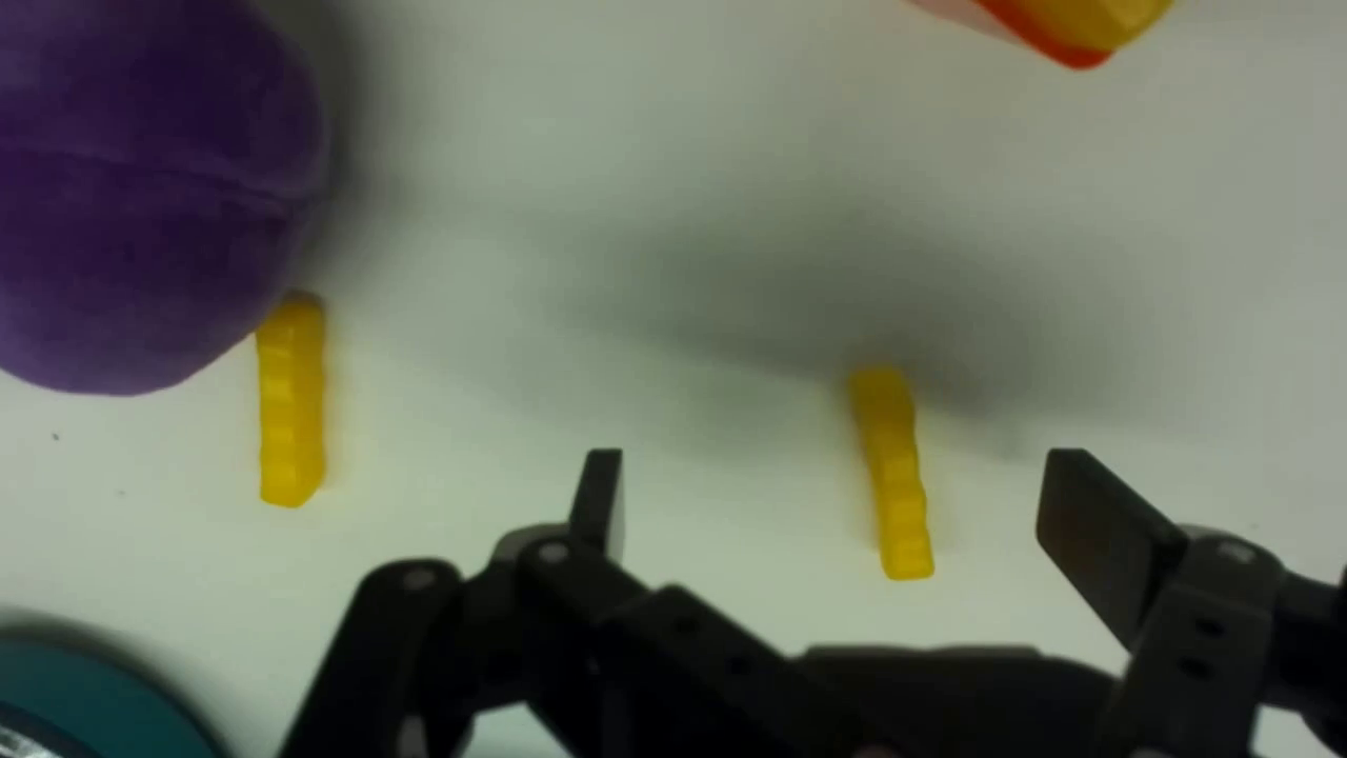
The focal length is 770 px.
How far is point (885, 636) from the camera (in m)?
0.20
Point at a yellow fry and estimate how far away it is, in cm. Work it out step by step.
Location: (893, 474)
Edge pixels: (874, 367), (916, 580)
Apparent size = √((916 − 874)² + (580 − 367)²) = 217 px
Actual size ≈ 5.2 cm
Distance = focal length × actual size ÷ apparent size = 770 × 5.2 ÷ 217 = 18.5 cm
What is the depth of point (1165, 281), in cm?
15.8
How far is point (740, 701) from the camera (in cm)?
8.0
